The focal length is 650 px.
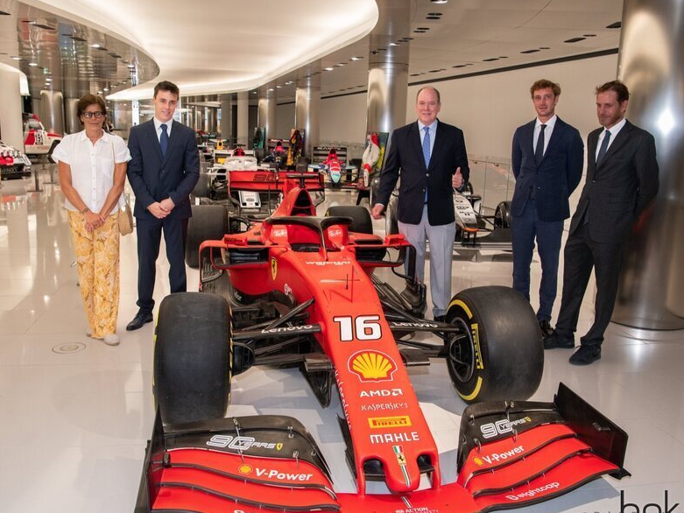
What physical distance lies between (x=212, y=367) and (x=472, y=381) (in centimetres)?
151

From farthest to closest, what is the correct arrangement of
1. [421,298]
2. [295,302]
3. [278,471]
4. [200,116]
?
[200,116]
[421,298]
[295,302]
[278,471]

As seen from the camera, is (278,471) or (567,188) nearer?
(278,471)

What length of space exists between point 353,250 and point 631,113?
10.0 feet

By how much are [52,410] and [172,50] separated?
19.0 meters

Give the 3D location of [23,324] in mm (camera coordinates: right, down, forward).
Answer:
(-2660, 567, 5417)

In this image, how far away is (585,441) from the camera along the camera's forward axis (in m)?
3.01

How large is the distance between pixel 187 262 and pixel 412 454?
16.9ft

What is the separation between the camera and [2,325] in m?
5.38

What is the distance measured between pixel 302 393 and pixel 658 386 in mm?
2452

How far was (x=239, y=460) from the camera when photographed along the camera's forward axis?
2.72 m

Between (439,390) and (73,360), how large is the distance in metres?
2.59

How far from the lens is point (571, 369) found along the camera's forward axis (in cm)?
474

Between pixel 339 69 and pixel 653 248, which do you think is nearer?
pixel 653 248

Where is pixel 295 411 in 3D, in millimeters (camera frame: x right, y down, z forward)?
(-280, 940, 3922)

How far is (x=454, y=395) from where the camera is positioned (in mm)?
4219

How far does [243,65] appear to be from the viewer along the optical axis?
82.7 feet

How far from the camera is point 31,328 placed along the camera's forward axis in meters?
5.31

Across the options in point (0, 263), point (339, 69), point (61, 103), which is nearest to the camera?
point (0, 263)

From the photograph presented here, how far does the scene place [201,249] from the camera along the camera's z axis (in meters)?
4.56

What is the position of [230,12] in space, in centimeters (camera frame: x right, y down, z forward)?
(-242, -532, 1413)

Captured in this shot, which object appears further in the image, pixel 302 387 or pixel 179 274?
pixel 179 274

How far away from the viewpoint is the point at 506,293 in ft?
12.2
